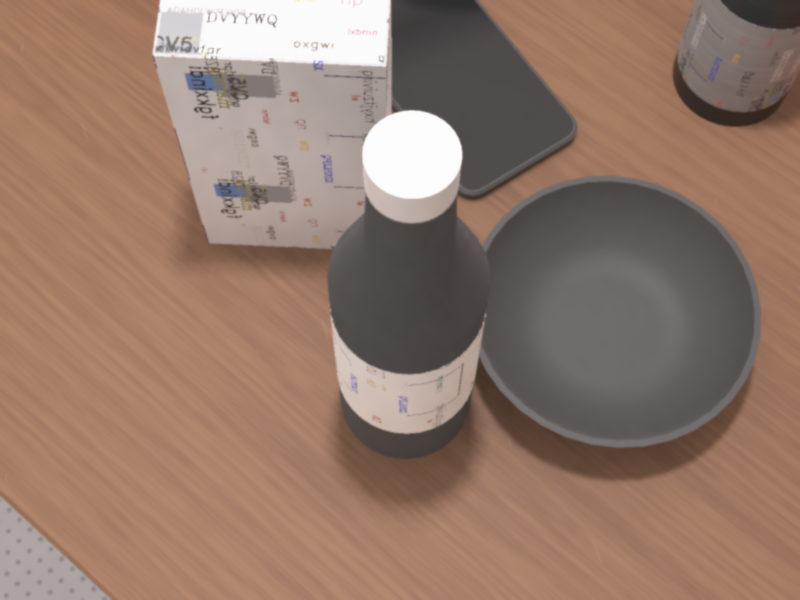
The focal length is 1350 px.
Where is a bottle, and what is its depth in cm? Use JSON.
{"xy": [408, 293], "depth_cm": 46.1}
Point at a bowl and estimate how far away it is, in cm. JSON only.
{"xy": [617, 311], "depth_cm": 63.6}
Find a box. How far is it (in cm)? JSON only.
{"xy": [275, 111], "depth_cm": 53.3}
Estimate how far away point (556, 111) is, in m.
0.672
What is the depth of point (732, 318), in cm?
61.7
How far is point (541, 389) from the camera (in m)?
0.616
